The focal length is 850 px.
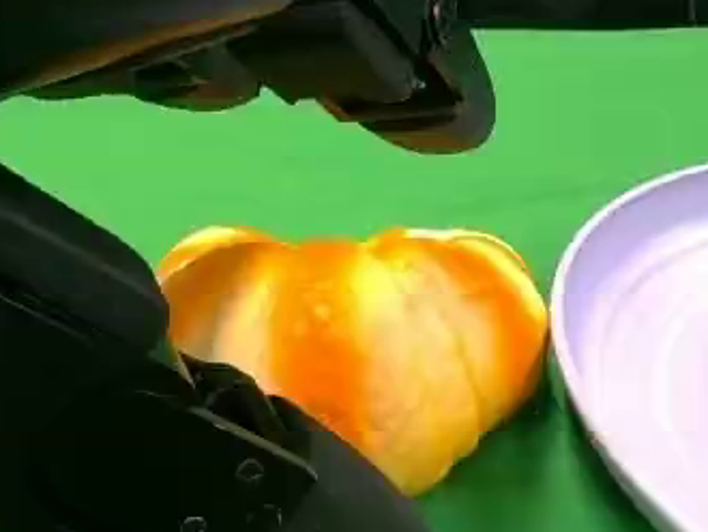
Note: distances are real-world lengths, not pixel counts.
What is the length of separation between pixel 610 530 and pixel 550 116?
0.748 feet

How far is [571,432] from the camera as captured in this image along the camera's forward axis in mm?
210

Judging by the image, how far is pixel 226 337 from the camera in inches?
6.92

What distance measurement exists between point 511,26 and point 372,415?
74.4cm

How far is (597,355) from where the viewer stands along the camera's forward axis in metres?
0.219

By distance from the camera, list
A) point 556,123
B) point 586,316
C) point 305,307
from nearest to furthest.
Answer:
point 305,307 < point 586,316 < point 556,123

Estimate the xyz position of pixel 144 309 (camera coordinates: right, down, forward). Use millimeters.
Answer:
(-22, 5, 90)

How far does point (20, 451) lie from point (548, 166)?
0.909ft

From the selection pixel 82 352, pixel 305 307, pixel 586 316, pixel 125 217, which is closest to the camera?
pixel 82 352

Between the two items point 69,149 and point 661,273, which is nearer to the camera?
point 661,273

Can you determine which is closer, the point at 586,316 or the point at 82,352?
the point at 82,352

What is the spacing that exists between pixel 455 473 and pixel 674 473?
4.9cm

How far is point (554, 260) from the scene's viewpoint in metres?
0.277

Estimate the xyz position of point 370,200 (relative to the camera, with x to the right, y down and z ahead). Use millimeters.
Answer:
(6, -25, 317)

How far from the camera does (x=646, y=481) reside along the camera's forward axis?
160mm

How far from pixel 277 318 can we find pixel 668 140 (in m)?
0.236

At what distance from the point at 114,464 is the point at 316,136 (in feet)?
0.949

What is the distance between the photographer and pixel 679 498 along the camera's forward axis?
0.615ft

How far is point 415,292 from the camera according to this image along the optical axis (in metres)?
0.182

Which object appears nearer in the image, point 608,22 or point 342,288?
point 342,288

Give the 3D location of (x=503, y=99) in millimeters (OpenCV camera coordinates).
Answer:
(69, -78, 393)

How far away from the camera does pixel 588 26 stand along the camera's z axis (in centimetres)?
82.9

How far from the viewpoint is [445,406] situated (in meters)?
0.176
